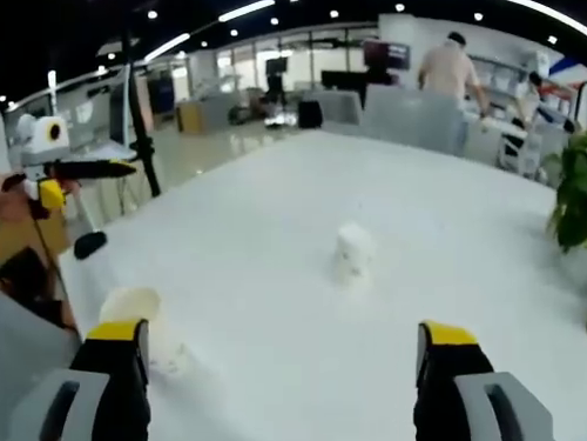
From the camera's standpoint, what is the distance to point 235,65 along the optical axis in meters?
5.245

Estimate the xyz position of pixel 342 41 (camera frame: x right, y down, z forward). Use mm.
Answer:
(1164, -4029, 4533)

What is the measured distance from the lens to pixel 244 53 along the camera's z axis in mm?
5130

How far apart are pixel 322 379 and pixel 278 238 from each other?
0.915 feet

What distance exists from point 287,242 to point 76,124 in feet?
20.843

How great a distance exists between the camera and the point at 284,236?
1.540 ft

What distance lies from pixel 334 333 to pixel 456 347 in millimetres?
233

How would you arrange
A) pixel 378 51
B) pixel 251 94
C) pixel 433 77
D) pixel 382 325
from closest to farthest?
pixel 382 325 < pixel 433 77 < pixel 378 51 < pixel 251 94

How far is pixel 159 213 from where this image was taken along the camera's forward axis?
1.877 ft

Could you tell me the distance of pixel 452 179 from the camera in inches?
26.32

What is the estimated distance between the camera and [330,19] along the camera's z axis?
416.4cm

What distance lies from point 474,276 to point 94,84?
6896mm

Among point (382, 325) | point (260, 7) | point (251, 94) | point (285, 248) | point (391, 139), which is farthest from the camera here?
point (251, 94)

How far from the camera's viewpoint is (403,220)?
49.3cm

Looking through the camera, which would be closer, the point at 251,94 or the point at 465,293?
the point at 465,293

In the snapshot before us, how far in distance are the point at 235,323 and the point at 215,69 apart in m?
6.536

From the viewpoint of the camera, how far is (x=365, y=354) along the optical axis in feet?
0.846

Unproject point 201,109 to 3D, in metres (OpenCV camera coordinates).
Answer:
(-1.896, -2.297, 4.576)

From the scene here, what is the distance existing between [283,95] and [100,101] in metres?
4.464

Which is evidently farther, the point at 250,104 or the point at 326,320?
the point at 250,104

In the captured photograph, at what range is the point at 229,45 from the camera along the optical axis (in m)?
4.984

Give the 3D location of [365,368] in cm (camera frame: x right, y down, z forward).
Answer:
(8.4, 16.9, 24.2)
